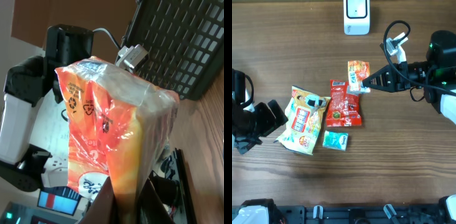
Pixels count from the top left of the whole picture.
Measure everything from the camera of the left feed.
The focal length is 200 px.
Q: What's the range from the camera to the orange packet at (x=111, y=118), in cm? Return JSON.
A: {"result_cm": 7.7}
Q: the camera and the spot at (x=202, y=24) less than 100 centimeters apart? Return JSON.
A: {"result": true}
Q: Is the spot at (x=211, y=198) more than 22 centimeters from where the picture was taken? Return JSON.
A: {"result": true}
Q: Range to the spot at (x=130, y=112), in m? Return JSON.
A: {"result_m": 0.072}
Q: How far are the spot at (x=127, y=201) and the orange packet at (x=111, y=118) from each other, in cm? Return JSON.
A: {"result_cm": 3.5}
